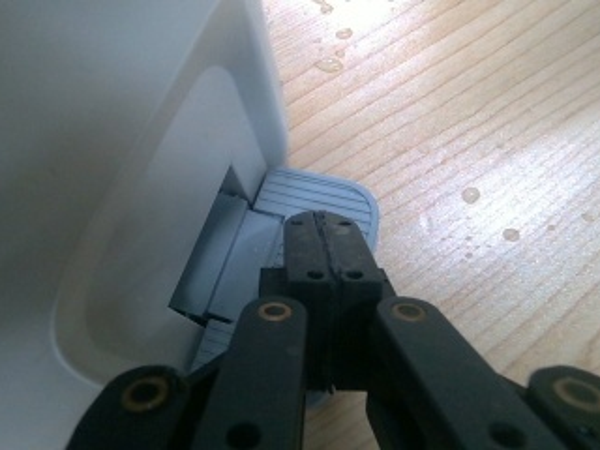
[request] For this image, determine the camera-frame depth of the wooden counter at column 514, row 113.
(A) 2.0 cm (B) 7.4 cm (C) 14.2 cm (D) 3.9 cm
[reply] C
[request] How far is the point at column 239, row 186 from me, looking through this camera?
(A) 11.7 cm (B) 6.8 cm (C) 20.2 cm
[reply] A
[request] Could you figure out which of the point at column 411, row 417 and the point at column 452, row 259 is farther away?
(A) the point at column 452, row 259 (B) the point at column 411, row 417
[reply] A
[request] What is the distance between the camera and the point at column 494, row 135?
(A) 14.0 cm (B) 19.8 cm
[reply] A
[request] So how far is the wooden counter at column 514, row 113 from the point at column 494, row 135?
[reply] 1.2 cm
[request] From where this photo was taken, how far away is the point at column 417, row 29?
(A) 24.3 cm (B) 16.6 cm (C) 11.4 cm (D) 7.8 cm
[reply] B
